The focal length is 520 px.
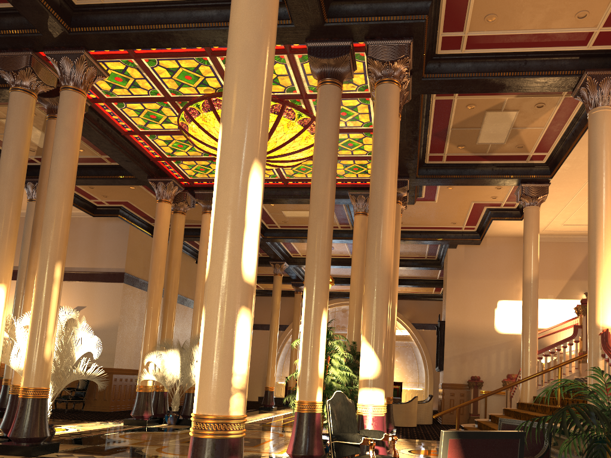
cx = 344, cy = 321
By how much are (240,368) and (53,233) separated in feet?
18.3

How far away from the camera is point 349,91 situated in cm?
896

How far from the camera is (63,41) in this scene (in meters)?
7.50

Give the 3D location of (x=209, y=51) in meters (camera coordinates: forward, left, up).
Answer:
(7.97, 2.17, 4.15)

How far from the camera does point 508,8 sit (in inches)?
271

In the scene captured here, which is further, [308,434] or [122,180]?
[122,180]

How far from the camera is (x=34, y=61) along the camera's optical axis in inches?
307

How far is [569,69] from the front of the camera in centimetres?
776

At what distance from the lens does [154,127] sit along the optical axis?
10602mm

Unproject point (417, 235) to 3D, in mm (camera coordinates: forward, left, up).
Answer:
(16856, -2269, 2780)

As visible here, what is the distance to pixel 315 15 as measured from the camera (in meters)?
6.73

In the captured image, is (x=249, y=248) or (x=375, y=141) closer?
(x=249, y=248)

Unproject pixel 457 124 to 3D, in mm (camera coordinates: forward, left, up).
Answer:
(9957, -2077, 3784)

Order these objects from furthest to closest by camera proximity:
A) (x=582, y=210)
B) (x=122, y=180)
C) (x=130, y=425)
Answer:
(x=582, y=210), (x=122, y=180), (x=130, y=425)

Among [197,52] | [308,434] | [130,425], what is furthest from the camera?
[130,425]

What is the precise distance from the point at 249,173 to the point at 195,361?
9.58 meters

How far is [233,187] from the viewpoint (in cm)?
356

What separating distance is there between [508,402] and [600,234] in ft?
21.5

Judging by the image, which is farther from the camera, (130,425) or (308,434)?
(130,425)

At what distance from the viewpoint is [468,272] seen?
17.5 meters

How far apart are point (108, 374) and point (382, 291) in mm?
12110

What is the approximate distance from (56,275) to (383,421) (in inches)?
202

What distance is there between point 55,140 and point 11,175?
2.78ft
